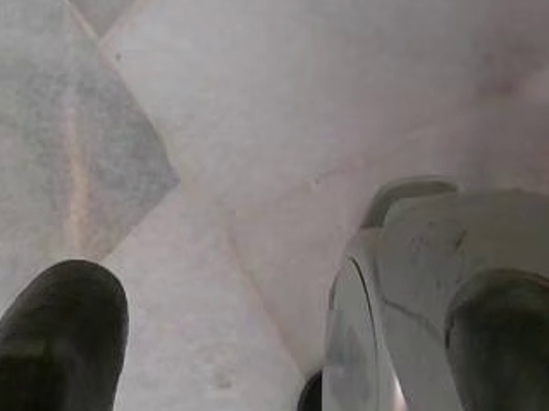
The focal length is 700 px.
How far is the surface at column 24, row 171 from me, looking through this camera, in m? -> It's 0.554 m away.
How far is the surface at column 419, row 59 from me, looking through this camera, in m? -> It's 0.567 m away.
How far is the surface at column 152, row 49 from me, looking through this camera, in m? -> It's 0.566 m away.
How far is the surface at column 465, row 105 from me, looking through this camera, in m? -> It's 0.563 m away.
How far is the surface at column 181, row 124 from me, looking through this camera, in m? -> It's 0.559 m away.
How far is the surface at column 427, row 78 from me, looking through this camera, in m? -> It's 0.566 m away.
